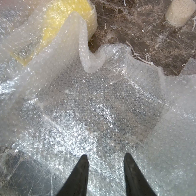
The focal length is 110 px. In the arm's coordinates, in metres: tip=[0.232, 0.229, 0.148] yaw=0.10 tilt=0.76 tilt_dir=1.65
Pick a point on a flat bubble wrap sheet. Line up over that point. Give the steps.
Flat bubble wrap sheet: pixel (102, 101)
Where the gripper would land: (104, 144)
Offset right in the image: about -0.006 m
Offset up in the image: about 0.084 m
Image right, in the arm's axes = (cos(yaw), sin(yaw)) = (cos(0.10), sin(0.10)) = (0.995, 0.100)
Image up, in the arm's axes = (-sin(yaw), cos(yaw)) = (-0.100, 0.995)
Move = offset right * image right + offset up * image up = -0.006 * (0.995, 0.100) + 0.084 * (-0.100, 0.995) = (-0.014, 0.083) m
New position = tip + move = (0.232, 0.229) + (-0.014, 0.083) = (0.218, 0.312) m
Length of the move = sqrt((-0.014)^2 + 0.083^2) = 0.084 m
Lined up already (within 0.02 m)? 0.084 >= 0.02, so no
